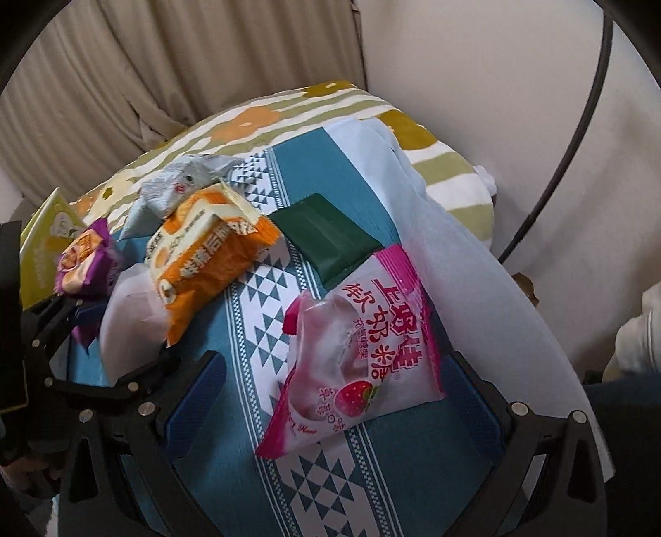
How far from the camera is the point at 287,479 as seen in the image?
116 mm

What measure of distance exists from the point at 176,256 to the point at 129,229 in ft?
0.362

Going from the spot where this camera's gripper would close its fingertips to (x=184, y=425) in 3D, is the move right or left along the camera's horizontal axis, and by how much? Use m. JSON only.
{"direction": "left", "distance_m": 0.051}

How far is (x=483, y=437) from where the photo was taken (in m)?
0.063

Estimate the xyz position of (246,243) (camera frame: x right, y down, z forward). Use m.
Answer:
(-0.062, -0.028, 0.174)

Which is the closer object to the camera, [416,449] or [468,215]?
[416,449]

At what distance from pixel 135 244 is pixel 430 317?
31.6 cm

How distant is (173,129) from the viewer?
91.3 centimetres

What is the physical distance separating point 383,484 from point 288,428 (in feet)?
0.214

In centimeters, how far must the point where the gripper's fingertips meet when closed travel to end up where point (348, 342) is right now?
1.1

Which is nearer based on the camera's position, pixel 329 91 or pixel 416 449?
pixel 416 449

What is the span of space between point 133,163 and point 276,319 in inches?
48.79

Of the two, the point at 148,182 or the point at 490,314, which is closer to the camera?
the point at 490,314

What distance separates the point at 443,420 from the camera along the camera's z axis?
12.0 centimetres

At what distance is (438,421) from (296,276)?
13.8cm

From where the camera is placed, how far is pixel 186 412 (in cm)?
6.9

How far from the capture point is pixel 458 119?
1.960 ft

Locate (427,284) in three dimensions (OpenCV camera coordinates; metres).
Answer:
(0.055, 0.001, 0.138)

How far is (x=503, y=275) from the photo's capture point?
90 millimetres

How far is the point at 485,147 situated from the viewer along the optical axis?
552 mm

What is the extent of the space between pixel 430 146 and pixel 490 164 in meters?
0.233

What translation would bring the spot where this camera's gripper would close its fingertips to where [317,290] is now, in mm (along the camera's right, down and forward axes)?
(-11, -31, 48)

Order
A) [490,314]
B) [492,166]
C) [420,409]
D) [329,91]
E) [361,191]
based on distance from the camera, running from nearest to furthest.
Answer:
[490,314] < [420,409] < [361,191] < [492,166] < [329,91]

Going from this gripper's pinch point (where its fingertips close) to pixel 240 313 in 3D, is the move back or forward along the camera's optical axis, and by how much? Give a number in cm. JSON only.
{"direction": "forward", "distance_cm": 4.9}

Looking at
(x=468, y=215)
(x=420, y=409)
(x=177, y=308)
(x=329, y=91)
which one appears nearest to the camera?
(x=420, y=409)

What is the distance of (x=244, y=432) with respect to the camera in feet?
0.442

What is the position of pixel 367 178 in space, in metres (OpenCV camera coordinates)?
(0.034, -0.100, 0.227)
